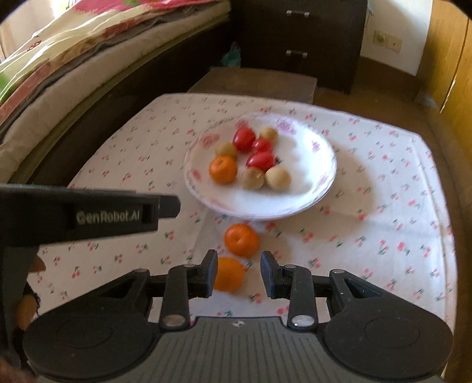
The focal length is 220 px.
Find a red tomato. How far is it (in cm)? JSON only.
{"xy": [243, 138], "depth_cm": 28.2}
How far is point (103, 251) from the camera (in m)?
0.231
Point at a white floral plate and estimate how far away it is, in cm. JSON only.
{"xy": [305, 153], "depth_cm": 28.3}
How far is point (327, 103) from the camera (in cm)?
80.4
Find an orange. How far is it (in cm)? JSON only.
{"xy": [241, 239], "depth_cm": 20.7}
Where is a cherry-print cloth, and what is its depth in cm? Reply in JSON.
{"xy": [380, 224], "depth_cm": 22.3}
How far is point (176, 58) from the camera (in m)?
0.508
